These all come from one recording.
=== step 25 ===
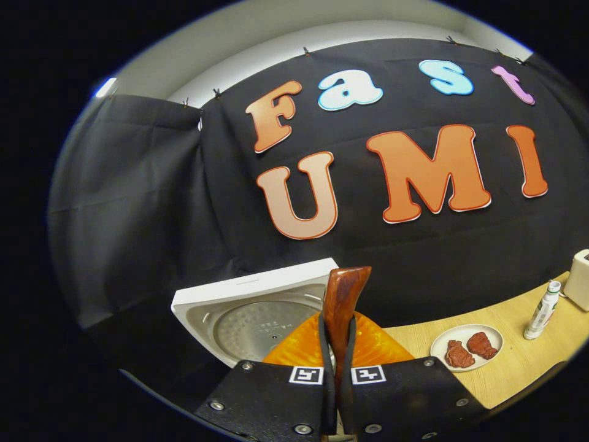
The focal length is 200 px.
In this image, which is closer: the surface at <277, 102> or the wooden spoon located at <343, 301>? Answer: wooden spoon located at <343, 301>
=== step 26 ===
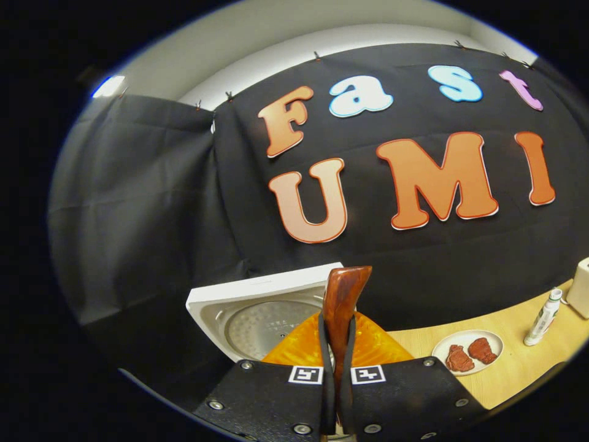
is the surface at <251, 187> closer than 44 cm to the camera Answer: No.
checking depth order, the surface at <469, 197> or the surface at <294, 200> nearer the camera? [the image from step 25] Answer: surface at <469, 197>
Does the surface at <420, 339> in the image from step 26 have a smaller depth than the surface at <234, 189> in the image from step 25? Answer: Yes.
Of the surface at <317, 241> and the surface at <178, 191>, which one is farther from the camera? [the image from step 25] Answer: surface at <178, 191>
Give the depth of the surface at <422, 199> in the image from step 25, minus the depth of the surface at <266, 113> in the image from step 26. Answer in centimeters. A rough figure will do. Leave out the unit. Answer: -31
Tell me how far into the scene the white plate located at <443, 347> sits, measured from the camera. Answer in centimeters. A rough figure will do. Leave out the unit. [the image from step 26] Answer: 30
